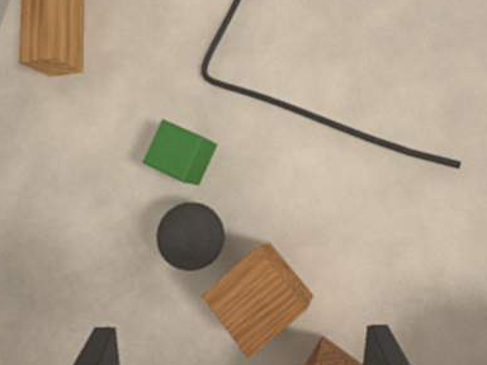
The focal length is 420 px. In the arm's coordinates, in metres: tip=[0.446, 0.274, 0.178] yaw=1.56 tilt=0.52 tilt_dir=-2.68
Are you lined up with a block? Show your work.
Block: pixel (258, 298)
Where the gripper would land: (291, 293)
Gap right in the picture ≈ -0.019 m
Gap up in the picture ≈ -0.003 m
Picture right, in the arm's axes = (cos(yaw), sin(yaw)) = (cos(1.56), sin(1.56)) = (0.011, 1.000)
Picture up, in the arm's axes = (-sin(yaw), cos(yaw)) = (-1.000, 0.011)
Move = gap right × picture right + gap up × picture up = -0.019 × (0.011, 1.000) + (-0.003) × (-1.000, 0.011) = (0.003, -0.019) m
New position = tip + move = (0.446, 0.274) + (0.003, -0.019) = (0.449, 0.255) m
Distance to move = √(0.003² + (-0.019)²) = 0.019 m
Lined up (within 0.02 m)? 0.019 < 0.02, so yes
